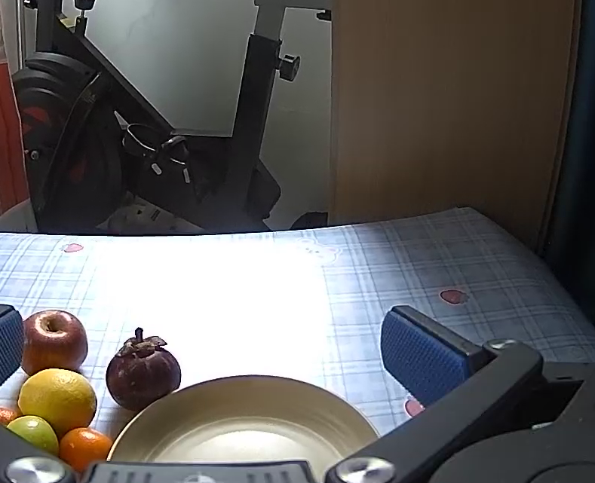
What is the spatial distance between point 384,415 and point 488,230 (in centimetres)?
34.0

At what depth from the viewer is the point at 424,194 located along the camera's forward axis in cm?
75.2

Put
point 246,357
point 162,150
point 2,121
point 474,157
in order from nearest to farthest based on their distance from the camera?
point 246,357 < point 474,157 < point 162,150 < point 2,121

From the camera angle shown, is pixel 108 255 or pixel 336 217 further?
pixel 336 217

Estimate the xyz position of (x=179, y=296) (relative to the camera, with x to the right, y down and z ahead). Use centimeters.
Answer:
(-12.0, 5.8, 57.8)

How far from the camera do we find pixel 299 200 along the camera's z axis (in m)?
1.55

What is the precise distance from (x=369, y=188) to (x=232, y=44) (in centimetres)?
80.4

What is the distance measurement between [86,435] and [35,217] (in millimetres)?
1260

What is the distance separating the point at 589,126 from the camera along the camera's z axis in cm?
60.6

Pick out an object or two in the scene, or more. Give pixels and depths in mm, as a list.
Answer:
- red apple [53,340]: 433 mm
- gold plate [243,428]: 427 mm
- small tangerine [84,447]: 368 mm
- yellow lemon [56,390]: 388 mm
- dark mangosteen [142,374]: 415 mm
- table [226,277]: 609 mm

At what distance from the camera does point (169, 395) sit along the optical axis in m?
0.42

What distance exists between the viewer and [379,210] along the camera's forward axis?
2.582 feet

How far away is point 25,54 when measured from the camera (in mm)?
1324

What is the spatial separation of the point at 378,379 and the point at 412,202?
1.118 feet

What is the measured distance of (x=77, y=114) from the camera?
1.25m

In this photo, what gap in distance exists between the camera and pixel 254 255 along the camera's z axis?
64.7 centimetres

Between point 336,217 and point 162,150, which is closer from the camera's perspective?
point 336,217

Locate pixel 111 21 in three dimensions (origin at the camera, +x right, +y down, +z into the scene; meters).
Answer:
(-0.513, -0.619, 1.451)
